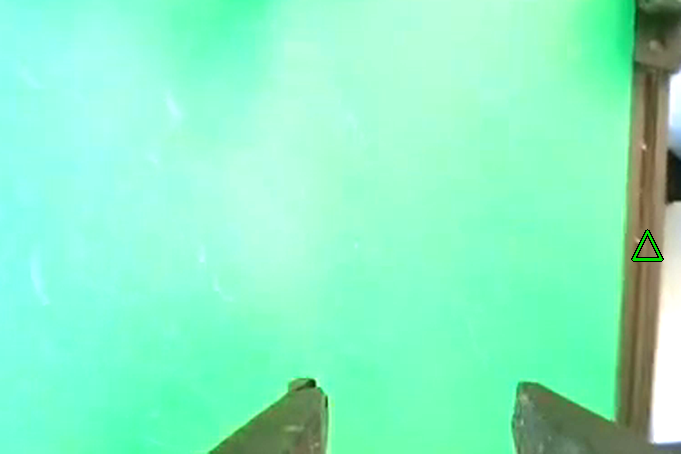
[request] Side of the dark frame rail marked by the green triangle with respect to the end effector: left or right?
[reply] right
